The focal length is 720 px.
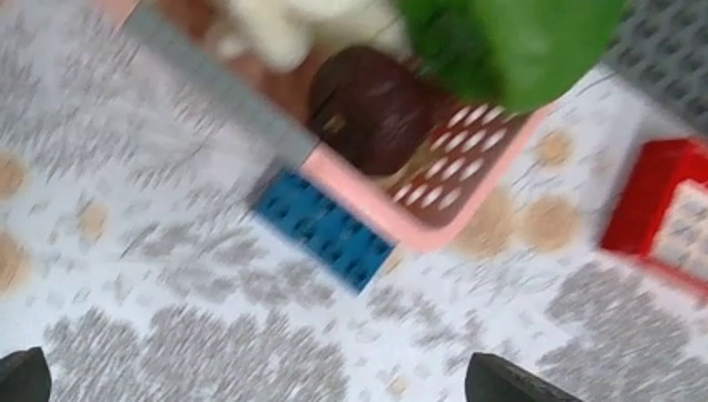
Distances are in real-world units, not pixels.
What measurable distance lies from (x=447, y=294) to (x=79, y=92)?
0.21m

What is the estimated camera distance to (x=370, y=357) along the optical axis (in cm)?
36.3

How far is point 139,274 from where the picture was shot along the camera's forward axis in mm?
327

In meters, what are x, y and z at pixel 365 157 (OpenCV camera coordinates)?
(0.003, -0.016, 0.278)

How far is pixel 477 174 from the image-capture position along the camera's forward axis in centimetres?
29.0

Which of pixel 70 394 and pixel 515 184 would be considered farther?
pixel 515 184

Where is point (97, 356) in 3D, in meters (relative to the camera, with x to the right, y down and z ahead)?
(-0.121, 0.073, 0.322)

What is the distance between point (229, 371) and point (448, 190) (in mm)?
138

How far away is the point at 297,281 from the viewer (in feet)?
1.15

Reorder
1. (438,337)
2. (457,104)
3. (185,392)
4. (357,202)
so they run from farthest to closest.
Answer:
(438,337), (185,392), (457,104), (357,202)

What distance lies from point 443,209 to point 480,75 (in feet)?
0.17

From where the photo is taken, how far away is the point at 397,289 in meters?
0.37

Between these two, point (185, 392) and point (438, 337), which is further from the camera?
point (438, 337)

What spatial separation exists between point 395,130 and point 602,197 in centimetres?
17.3

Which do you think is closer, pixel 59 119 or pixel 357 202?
pixel 357 202

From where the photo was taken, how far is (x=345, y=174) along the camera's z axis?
10.62 inches

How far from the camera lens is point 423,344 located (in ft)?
1.22

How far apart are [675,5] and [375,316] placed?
0.22 m

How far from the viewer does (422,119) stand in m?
0.28

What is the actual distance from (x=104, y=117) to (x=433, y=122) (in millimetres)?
148

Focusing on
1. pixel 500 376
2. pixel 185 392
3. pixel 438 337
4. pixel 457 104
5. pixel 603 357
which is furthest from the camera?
pixel 603 357

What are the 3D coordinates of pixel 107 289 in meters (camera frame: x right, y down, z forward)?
(-0.116, 0.041, 0.323)

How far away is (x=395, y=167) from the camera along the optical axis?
28.5 cm
